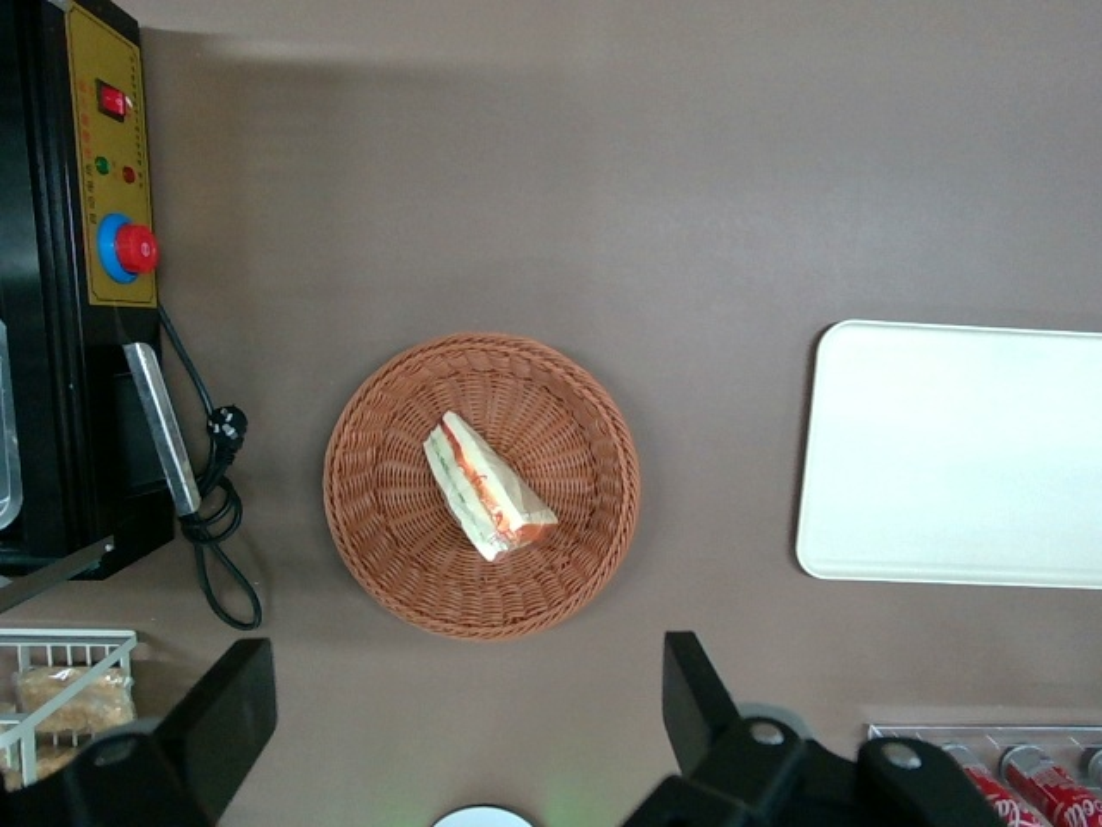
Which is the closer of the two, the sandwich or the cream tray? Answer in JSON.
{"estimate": "sandwich"}

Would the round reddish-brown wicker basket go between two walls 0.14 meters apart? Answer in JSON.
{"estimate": false}

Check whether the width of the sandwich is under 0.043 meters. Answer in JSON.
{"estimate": false}

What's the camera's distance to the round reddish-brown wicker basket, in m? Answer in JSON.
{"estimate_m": 0.661}

